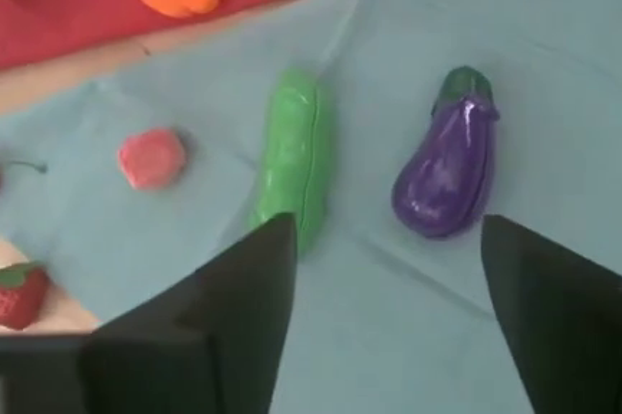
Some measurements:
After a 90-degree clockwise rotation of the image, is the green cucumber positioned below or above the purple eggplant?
above

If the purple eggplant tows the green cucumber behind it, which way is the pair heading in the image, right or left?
right

